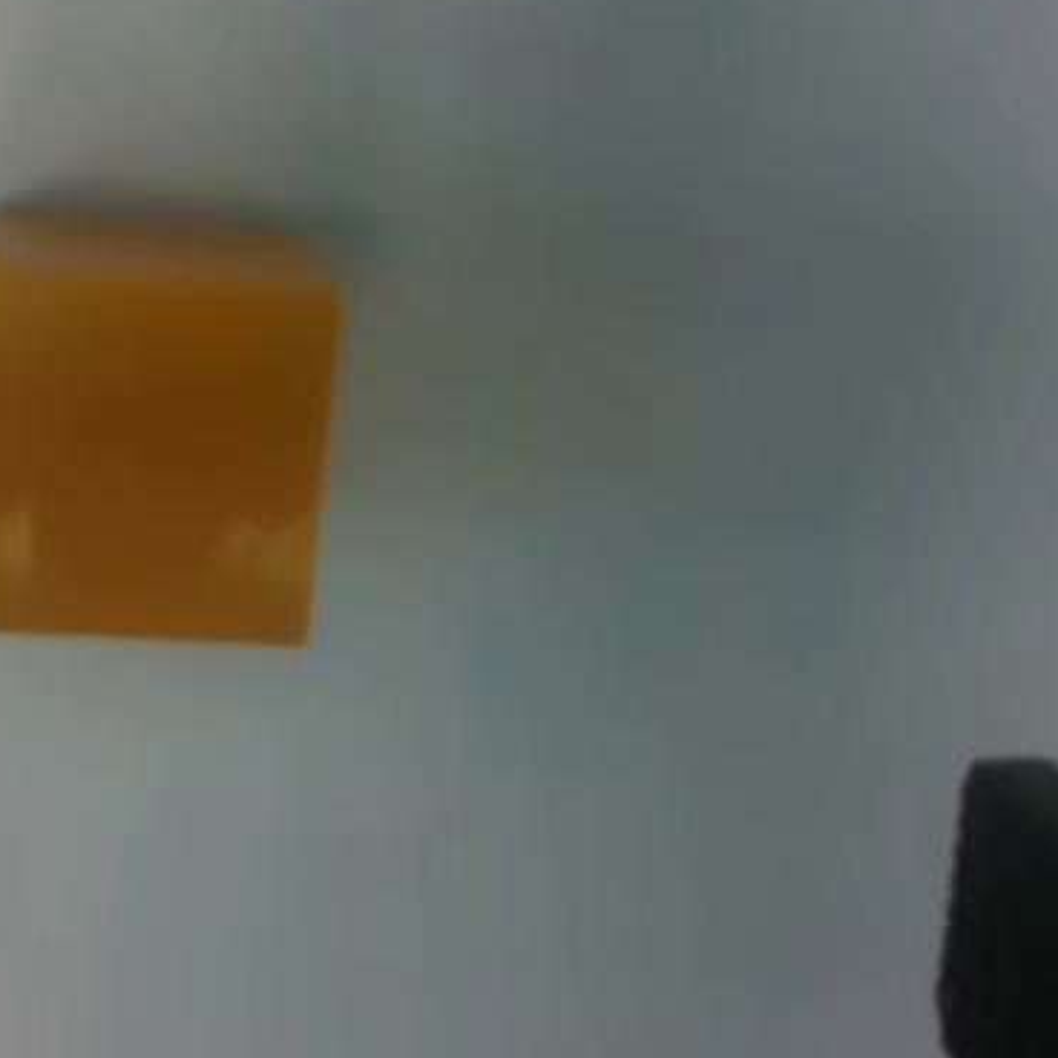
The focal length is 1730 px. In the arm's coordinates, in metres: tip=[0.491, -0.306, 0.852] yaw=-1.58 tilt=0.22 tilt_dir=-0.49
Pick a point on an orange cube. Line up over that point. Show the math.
Orange cube: at (136, 429)
Where the gripper would land: (307, 607)
Error right in the picture: about -0.017 m
Error up in the picture: about 0.020 m
Picture right, in the arm's axes = (cos(yaw), sin(yaw)) = (cos(-1.58), sin(-1.58)) = (-0.009, -1.000)
Picture up, in the arm's axes = (-sin(yaw), cos(yaw)) = (1.000, -0.009)
Move = error right * picture right + error up * picture up = -0.017 * (-0.009, -1.000) + 0.020 * (1.000, -0.009) = (0.020, 0.017) m
Goal = tip + move = (0.491, -0.306) + (0.020, 0.017) = (0.511, -0.289) m
Length of the move = sqrt(0.020^2 + 0.017^2) = 0.026 m
Lined up already (within 0.02 m)? 0.026 >= 0.02, so no
